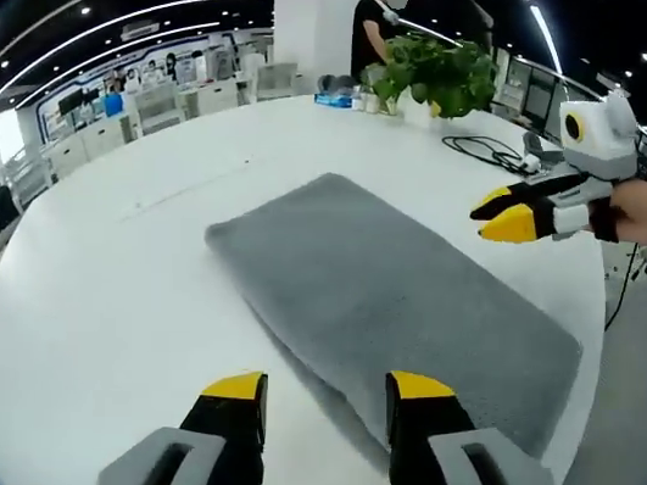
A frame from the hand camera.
point (197, 345) or the potted plant at (438, 73) nearer to camera
Use a full sentence.
From the camera's viewpoint, the closer of point (197, 345) and the potted plant at (438, 73) is point (197, 345).

Measure the white table at (115, 278) to the grey towel at (383, 297), straight line. Use a full sentence.
The distance separating the white table at (115, 278) and the grey towel at (383, 297) is roughly 11.6 inches.

Along the viewing direction, how far away is the grey towel at (383, 297)? Answer in a sentence.
The camera's distance to the grey towel at (383, 297) comes out to 8.3 inches.

Of the white table at (115, 278) and point (162, 130), which sits deeper in the scene? Use a full sentence.
When the white table at (115, 278) and point (162, 130) are compared by camera distance, the farther is point (162, 130).

Which object has the greater depth, point (139, 193) or point (204, 435)? Use a full sentence.
Measured from the camera, the farther of point (139, 193) and point (204, 435) is point (139, 193).

How far away does point (546, 338) sit from the point where this was shot? Tell me briefly.
The camera sees point (546, 338) at a depth of 6.5 inches.

How much distance separates the camera from point (506, 140)? Use a full sentence.
From where the picture was taken, point (506, 140) is about 28.9 inches away.

